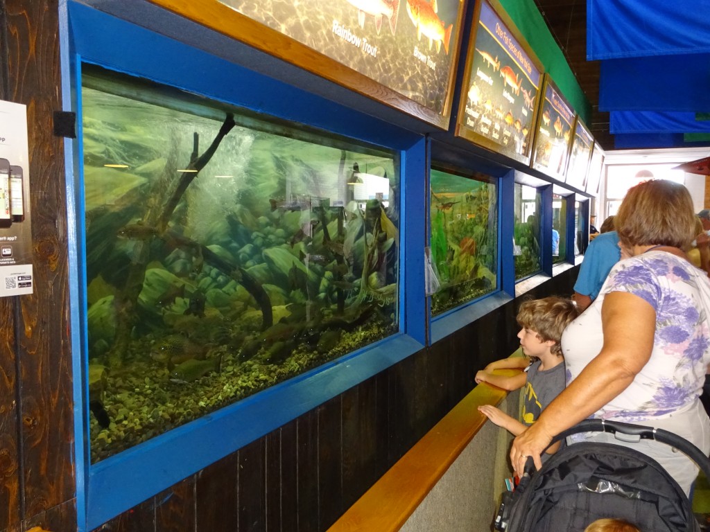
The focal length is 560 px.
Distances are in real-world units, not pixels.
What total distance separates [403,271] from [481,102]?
1.18 m

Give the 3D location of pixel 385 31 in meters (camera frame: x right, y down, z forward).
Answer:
(0.12, -0.91, 2.18)

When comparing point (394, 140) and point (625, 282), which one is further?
point (394, 140)

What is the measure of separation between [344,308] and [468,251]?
6.27ft

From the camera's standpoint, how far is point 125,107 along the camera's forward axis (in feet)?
5.10

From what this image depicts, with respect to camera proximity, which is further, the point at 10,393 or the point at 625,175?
the point at 625,175

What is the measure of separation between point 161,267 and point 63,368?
55cm

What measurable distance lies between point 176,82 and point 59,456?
1044mm

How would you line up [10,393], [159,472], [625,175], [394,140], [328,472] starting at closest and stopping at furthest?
1. [10,393]
2. [159,472]
3. [328,472]
4. [394,140]
5. [625,175]

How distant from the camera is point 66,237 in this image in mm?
1203

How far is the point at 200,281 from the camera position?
1867 millimetres

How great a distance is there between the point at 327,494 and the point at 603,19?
302 centimetres

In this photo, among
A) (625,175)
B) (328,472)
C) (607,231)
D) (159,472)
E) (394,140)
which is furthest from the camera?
(625,175)

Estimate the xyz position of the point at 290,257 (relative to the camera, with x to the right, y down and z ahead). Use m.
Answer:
(-0.27, -0.04, 2.33)

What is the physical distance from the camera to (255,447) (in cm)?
182

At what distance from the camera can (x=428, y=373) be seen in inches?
125

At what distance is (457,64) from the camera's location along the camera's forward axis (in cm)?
294

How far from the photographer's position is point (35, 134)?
1.12 metres

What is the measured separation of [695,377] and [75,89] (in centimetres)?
190

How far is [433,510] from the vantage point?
2.64 m

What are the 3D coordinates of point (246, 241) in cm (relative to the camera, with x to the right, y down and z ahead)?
(-40, -9, 207)

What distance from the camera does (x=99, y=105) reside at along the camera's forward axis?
1475 mm

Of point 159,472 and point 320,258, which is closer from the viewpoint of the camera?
point 159,472
